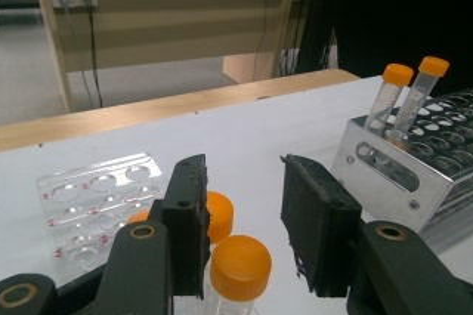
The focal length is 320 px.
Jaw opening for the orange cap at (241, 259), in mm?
Approximately 18 mm.

